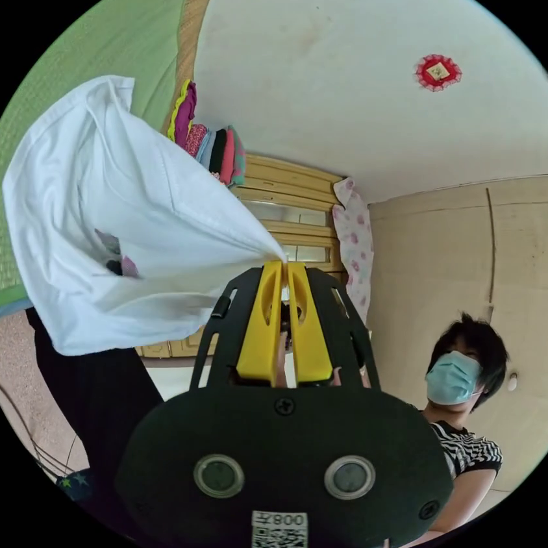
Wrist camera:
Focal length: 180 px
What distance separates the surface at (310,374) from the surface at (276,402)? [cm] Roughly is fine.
approx. 2cm
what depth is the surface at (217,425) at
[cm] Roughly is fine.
approx. 4cm
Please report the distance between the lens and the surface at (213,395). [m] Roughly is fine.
approx. 0.05m
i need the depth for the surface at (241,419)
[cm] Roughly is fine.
approx. 5cm
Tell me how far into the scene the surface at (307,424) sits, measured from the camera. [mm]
approx. 43mm
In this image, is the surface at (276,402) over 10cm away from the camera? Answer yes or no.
no
